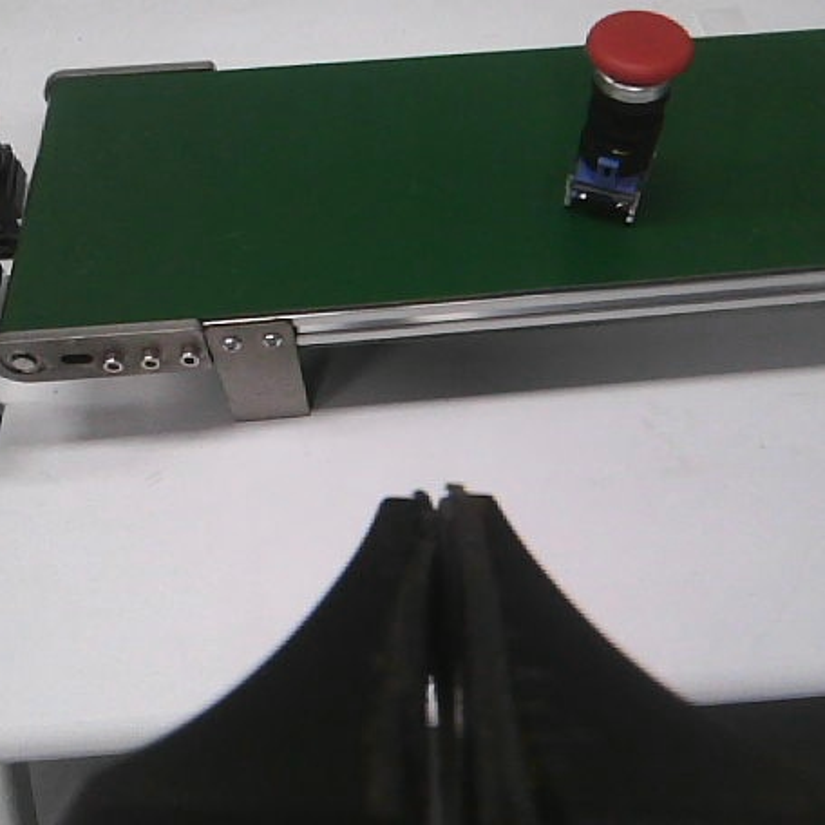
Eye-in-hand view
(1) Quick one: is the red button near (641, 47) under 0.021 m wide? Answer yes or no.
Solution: No.
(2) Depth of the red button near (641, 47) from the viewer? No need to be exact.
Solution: 0.32 m.
